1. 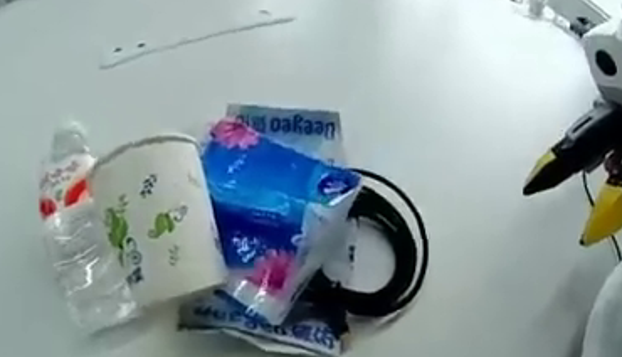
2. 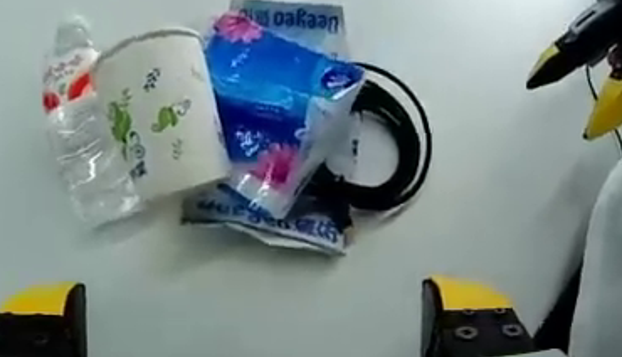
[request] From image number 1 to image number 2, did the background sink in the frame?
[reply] no
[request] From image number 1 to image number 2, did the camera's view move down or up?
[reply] down
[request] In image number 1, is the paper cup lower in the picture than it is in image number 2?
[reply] yes
